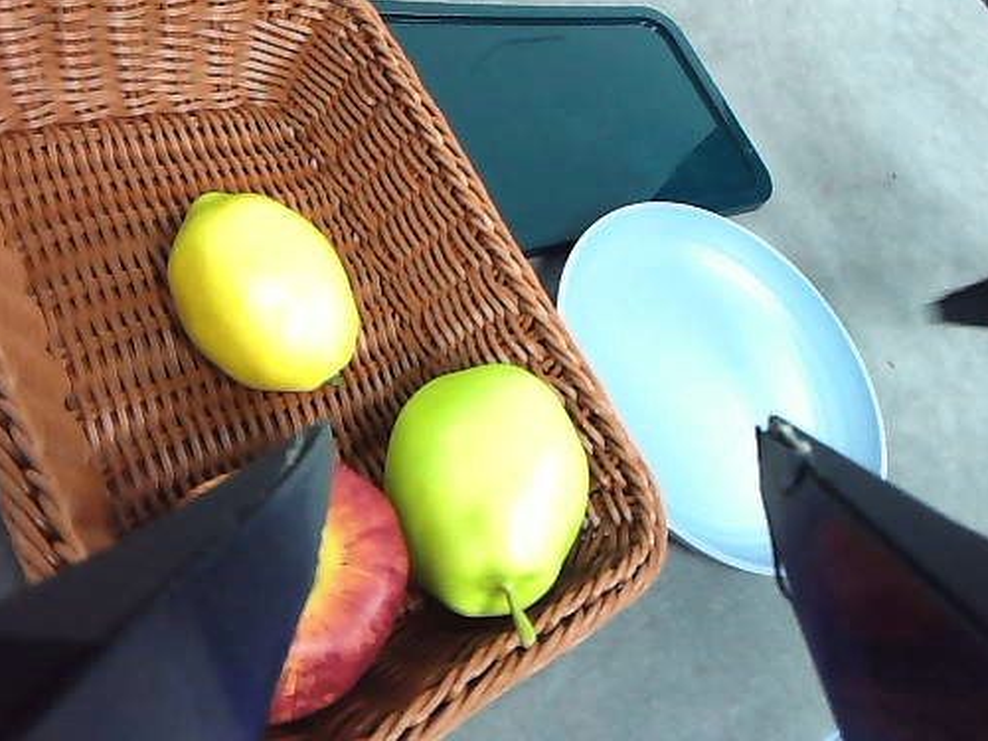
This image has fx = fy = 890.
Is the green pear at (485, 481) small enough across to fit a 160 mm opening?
Yes.
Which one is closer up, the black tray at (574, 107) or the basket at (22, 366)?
The basket.
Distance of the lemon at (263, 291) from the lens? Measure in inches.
~11.8 in.
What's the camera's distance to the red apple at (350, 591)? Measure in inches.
~10.2 in.
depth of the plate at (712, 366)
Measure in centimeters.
~47.9 cm.
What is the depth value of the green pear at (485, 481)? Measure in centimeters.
~28.2 cm.
